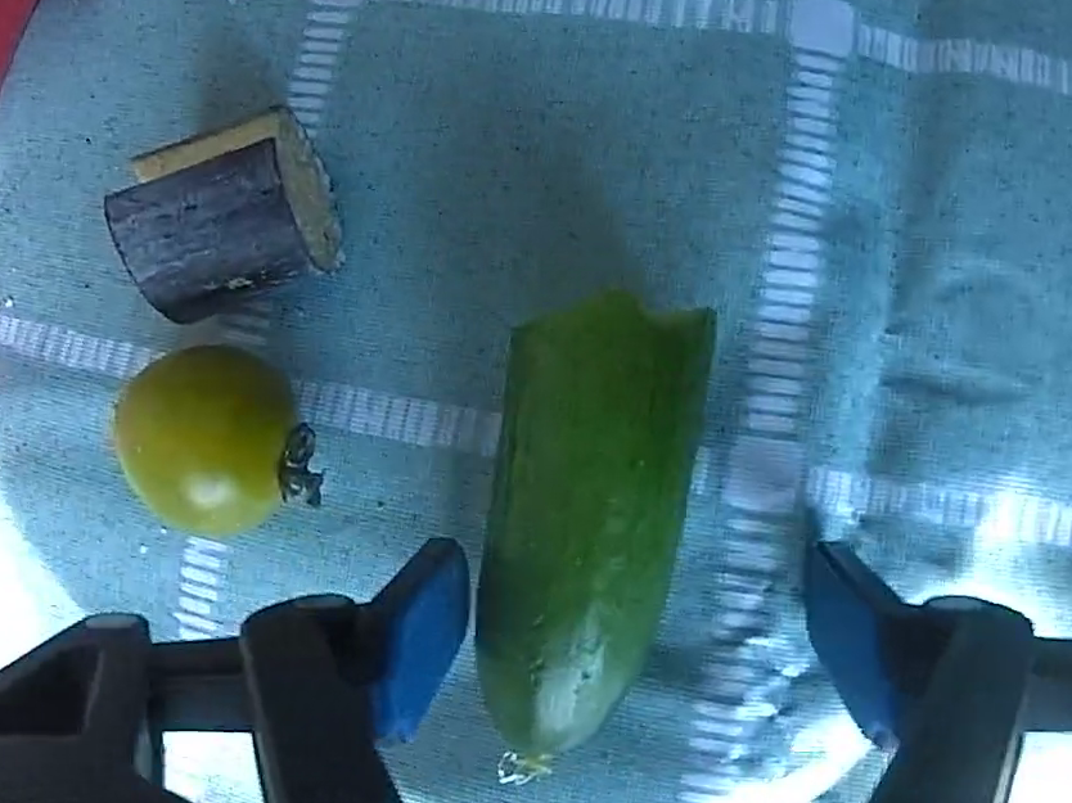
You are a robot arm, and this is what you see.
Keeping the small cucumber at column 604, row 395 where it is, which way must the green tomato at column 212, row 446 be moved to reach it, right or left?
Answer: right
Looking at this image, is the small cucumber too wide for a gripper whose fingers open to 7 cm?
Answer: no
